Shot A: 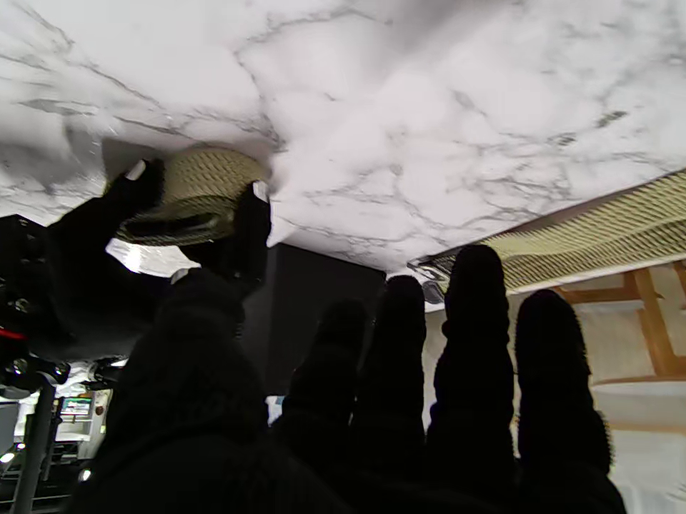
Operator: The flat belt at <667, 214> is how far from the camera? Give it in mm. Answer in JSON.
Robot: {"value_mm": 250}
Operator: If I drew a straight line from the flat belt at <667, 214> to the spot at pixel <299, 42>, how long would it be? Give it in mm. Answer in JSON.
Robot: {"value_mm": 260}
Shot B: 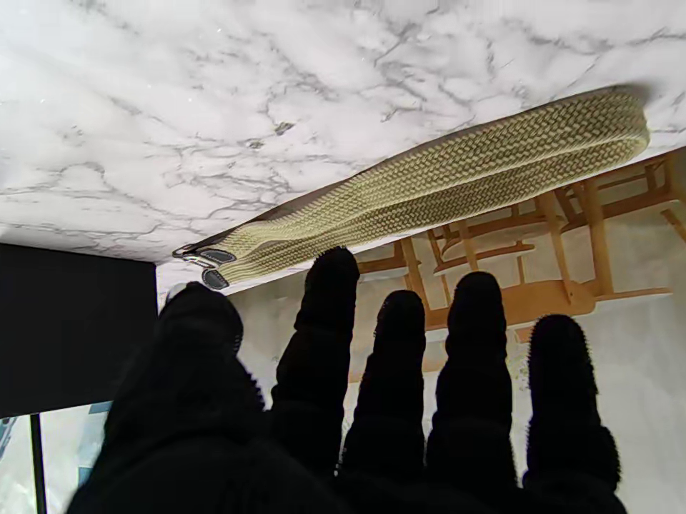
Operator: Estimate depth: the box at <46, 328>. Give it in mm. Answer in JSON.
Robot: {"value_mm": 365}
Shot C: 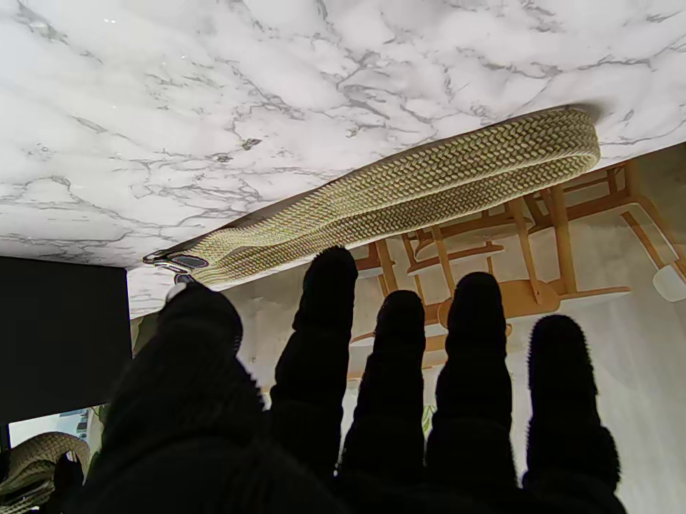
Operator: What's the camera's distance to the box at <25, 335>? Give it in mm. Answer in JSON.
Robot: {"value_mm": 370}
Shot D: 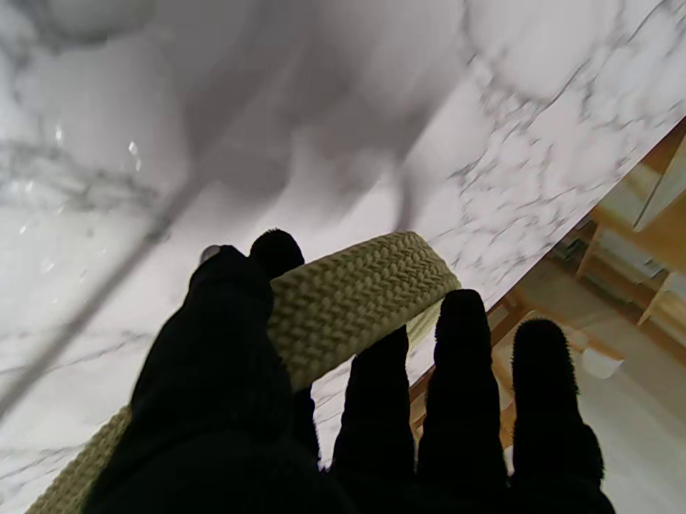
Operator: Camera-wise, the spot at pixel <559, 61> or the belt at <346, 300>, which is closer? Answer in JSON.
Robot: {"value": "belt at <346, 300>"}
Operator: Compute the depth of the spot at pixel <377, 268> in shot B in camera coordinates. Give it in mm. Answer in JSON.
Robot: {"value_mm": 674}
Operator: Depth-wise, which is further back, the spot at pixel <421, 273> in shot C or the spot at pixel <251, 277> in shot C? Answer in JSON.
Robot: {"value": "spot at pixel <421, 273> in shot C"}
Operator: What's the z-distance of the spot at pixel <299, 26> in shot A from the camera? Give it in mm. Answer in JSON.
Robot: {"value_mm": 162}
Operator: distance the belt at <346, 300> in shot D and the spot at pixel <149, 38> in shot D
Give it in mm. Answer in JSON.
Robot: {"value_mm": 81}
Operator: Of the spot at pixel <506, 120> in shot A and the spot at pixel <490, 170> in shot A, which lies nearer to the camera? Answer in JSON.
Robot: {"value": "spot at pixel <506, 120> in shot A"}
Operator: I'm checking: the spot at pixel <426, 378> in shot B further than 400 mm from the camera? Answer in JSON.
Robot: {"value": true}
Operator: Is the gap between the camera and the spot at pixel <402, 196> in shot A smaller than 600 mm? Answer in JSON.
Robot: {"value": true}
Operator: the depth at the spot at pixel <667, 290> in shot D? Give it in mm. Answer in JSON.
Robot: {"value_mm": 557}
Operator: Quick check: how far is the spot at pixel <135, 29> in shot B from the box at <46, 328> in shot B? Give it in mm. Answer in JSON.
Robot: {"value_mm": 311}
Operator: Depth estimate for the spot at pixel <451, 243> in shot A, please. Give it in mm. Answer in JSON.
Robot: {"value_mm": 368}
